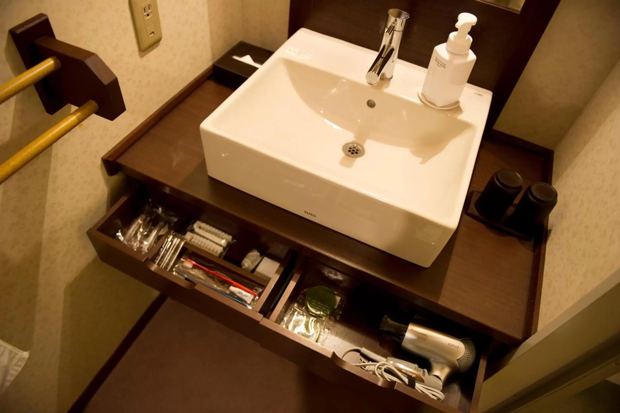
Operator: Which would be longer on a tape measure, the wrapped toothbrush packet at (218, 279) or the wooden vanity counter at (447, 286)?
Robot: The wooden vanity counter.
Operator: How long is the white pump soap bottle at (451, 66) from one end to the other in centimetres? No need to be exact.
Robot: 18 centimeters.
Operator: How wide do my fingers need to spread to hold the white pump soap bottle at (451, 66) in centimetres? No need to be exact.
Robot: 8 centimeters.
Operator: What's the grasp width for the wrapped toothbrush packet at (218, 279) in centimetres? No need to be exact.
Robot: 5 centimeters.
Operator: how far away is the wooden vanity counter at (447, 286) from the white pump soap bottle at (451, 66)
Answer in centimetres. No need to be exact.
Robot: 40 centimeters.
